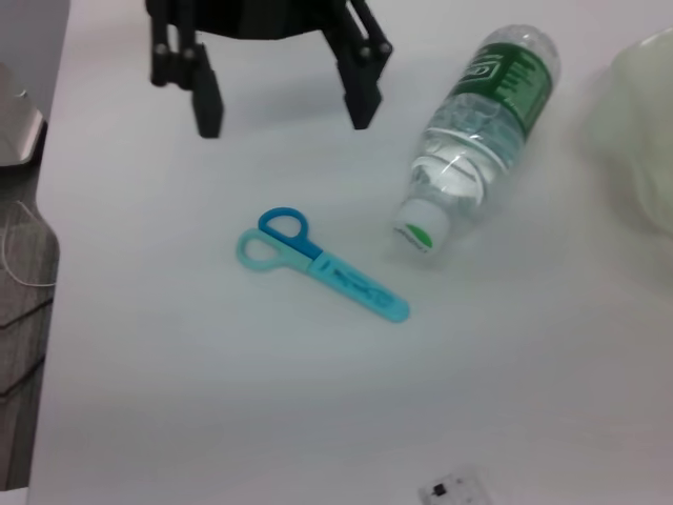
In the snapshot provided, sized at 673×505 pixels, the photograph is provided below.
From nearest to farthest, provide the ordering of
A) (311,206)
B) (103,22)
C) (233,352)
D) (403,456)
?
(403,456) < (233,352) < (311,206) < (103,22)

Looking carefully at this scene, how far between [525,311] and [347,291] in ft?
0.337

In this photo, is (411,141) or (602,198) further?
(411,141)

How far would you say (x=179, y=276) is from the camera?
0.408m

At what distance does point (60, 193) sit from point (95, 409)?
18.2cm

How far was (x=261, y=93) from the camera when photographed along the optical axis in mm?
508

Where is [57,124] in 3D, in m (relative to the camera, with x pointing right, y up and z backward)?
(-0.228, 0.103, -0.512)

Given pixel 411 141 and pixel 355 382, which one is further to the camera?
pixel 411 141

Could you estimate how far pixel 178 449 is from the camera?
33.9 centimetres

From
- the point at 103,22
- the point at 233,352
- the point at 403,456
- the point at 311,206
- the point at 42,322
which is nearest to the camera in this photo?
the point at 403,456

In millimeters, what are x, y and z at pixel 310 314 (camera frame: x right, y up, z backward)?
(-20, -36, -380)

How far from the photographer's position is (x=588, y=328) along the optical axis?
35.3 centimetres

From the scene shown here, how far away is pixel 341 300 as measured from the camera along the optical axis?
383mm

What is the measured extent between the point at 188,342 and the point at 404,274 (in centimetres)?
13.5

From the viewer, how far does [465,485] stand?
311 millimetres

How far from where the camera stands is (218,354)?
371 millimetres

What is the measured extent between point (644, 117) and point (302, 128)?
233mm

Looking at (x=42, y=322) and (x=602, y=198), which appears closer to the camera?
(x=602, y=198)

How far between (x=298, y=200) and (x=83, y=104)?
21.9cm

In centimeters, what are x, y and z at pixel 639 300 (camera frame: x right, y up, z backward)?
(16.6, -2.6, -36.0)

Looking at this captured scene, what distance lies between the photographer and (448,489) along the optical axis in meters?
0.311

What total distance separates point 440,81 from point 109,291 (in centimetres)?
28.5

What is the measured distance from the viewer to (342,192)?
436 mm
